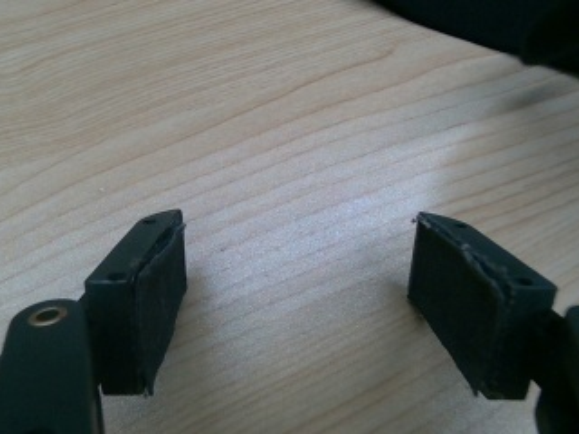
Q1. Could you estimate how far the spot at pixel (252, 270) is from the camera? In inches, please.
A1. 4 in

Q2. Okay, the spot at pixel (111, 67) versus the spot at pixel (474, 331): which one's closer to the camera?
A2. the spot at pixel (474, 331)

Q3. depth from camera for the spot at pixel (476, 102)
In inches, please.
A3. 6 in

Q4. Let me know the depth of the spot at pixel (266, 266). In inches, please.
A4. 4 in

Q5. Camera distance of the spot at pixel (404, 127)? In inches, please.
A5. 5 in

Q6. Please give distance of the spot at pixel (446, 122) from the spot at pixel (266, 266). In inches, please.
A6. 3 in

